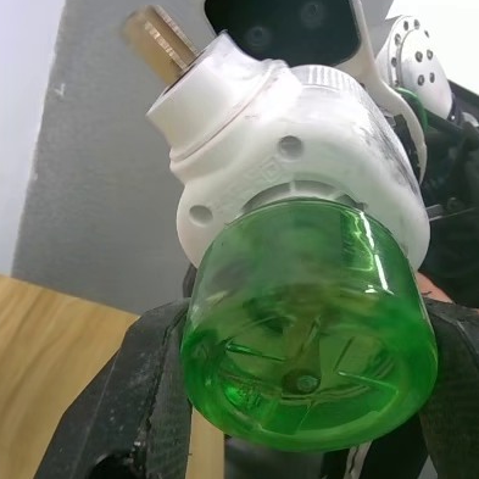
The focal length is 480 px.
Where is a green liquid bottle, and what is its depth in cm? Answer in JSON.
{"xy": [308, 345], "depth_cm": 7.6}
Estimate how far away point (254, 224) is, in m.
0.087
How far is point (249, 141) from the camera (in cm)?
9.8
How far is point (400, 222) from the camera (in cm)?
10.3
